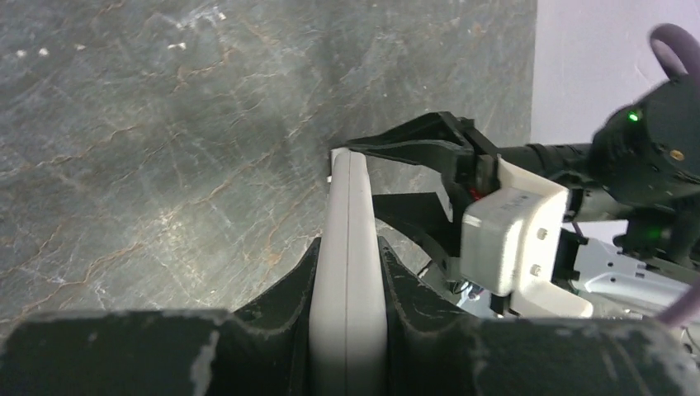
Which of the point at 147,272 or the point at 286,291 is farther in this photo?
the point at 147,272

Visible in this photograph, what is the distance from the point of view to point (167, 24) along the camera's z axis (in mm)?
186

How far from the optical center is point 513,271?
0.16 meters

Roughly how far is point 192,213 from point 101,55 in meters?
0.09

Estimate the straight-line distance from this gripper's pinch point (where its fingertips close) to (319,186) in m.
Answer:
0.15

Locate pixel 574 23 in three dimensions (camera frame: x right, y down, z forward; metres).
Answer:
(0.383, -0.308, 0.619)

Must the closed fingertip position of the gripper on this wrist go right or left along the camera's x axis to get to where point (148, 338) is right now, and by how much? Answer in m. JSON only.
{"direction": "left", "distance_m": 0.019}

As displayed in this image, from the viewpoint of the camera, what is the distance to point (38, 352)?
0.03 meters

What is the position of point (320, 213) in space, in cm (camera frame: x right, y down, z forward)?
(-2.9, 1.2, 29.6)

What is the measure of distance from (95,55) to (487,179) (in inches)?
8.36

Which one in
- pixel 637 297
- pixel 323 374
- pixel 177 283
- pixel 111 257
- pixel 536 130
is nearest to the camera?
pixel 323 374

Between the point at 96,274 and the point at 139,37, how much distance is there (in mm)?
122

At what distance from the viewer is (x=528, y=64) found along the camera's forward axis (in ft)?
2.08

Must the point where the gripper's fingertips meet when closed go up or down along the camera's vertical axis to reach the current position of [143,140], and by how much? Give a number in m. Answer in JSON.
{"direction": "up", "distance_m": 0.049}

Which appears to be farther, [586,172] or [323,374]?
[586,172]

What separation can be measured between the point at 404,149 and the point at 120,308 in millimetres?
196

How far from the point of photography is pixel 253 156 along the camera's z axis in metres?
0.24

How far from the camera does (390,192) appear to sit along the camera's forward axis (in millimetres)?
368

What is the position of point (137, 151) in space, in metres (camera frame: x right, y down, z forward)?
(-0.114, -0.025, 0.186)

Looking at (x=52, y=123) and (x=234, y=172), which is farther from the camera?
(x=234, y=172)

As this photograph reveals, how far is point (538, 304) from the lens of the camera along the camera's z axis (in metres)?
0.16

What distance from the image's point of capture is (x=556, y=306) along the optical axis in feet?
0.53

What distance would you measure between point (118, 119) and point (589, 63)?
72.9cm

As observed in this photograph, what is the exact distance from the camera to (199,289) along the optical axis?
0.741ft

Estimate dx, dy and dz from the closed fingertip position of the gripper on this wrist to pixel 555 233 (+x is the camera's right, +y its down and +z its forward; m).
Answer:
(0.096, -0.002, 0.018)

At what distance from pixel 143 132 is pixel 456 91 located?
360 millimetres

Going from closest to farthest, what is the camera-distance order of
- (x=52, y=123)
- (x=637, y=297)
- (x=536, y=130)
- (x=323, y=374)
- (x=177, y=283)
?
(x=323, y=374) < (x=52, y=123) < (x=177, y=283) < (x=637, y=297) < (x=536, y=130)
